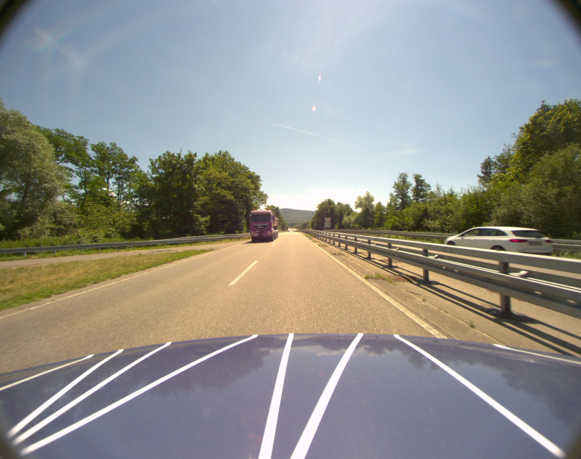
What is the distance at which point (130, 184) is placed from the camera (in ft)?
146

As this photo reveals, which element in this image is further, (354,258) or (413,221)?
(413,221)

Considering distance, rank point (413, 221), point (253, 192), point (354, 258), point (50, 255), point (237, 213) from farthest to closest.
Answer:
point (253, 192)
point (237, 213)
point (413, 221)
point (50, 255)
point (354, 258)

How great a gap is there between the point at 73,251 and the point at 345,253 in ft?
69.3

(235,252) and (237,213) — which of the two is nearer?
(235,252)

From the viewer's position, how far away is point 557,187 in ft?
47.7

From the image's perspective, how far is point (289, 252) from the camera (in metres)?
13.4

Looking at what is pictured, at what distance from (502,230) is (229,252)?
21.9 m

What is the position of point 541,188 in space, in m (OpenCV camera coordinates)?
(18.09, -3.16, 14.77)

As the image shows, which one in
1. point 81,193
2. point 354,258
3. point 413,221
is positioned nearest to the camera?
point 354,258

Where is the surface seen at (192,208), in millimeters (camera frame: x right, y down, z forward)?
(-11793, -2766, 24325)

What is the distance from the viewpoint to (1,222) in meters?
20.5

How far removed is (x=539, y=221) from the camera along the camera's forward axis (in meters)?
14.1

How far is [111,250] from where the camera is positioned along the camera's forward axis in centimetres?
1664

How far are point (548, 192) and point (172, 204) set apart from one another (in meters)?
31.6

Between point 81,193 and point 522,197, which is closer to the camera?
point 522,197

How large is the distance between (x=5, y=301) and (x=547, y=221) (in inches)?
1070

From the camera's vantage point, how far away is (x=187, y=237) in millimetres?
22144

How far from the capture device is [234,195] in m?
31.9

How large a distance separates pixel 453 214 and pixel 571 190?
12111 millimetres

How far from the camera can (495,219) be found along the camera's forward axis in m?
19.2

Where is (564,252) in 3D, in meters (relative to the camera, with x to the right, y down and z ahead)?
(9.44, 0.72, 7.06)

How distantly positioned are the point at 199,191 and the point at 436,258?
24.9 m
